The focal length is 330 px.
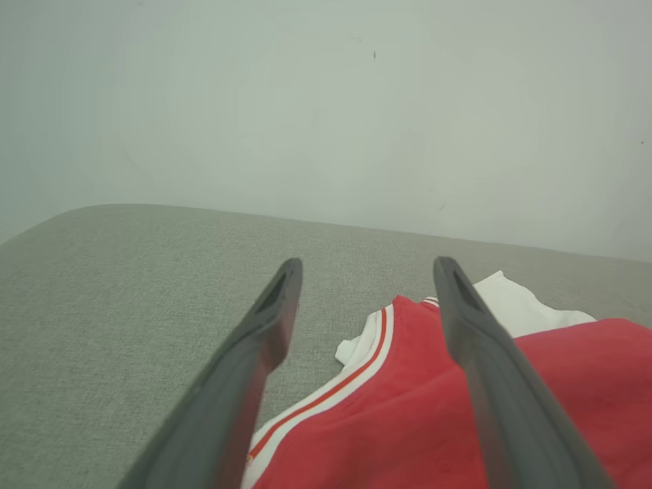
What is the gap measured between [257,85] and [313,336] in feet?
1.521

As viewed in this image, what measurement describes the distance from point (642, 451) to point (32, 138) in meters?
0.884

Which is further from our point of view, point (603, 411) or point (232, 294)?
point (232, 294)

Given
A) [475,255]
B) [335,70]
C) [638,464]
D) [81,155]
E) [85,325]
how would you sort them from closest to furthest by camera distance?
[638,464] < [85,325] < [475,255] < [335,70] < [81,155]

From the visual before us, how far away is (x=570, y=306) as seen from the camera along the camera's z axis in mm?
333

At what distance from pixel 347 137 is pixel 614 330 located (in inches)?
19.19

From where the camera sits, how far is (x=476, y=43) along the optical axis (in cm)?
52.7

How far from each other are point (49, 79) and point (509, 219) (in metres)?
0.861

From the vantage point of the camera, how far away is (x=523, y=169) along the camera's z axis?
607 mm

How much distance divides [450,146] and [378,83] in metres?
0.172

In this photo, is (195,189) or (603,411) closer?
(603,411)

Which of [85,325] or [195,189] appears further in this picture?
[195,189]

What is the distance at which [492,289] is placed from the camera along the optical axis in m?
0.341

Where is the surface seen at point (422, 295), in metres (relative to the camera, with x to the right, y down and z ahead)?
(0.098, 0.051, 0.323)

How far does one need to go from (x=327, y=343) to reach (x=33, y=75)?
664 mm

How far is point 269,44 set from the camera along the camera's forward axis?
0.540 metres

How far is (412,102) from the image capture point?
0.567 metres

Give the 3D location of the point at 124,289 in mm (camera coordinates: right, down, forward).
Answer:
(-174, 39, 300)

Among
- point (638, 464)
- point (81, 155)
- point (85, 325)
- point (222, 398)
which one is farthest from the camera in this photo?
point (81, 155)

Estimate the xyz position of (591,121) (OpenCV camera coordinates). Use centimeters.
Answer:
(50.4, -23.6, 56.7)

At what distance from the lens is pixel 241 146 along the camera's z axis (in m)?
0.604

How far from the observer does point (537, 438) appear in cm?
5.0

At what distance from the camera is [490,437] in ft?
0.195
